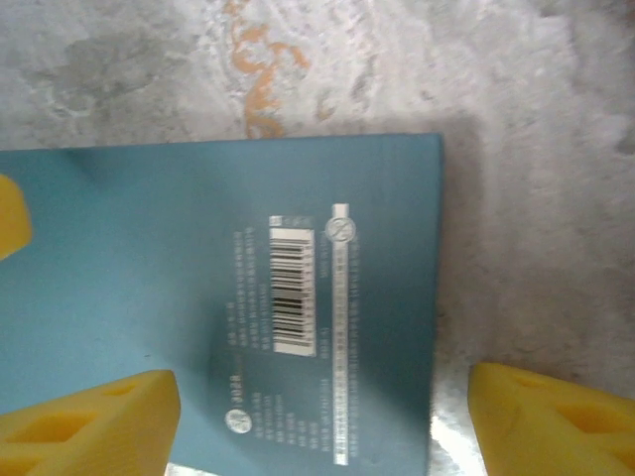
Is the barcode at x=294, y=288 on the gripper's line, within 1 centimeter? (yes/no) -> No.
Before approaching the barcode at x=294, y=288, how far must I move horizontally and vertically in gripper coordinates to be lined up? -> Left by 0.3 inches / up by 0.9 inches.
